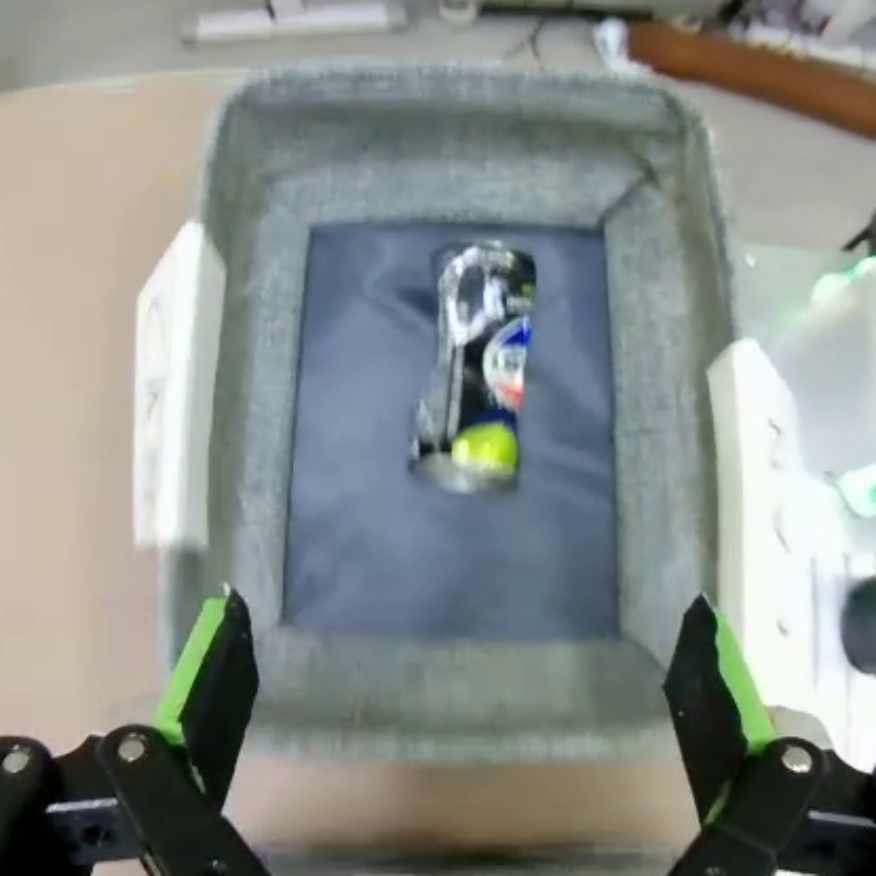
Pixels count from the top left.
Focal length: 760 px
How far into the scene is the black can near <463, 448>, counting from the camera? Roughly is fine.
33 centimeters
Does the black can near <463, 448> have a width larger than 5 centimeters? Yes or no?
No
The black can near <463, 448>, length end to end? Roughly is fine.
12 centimeters
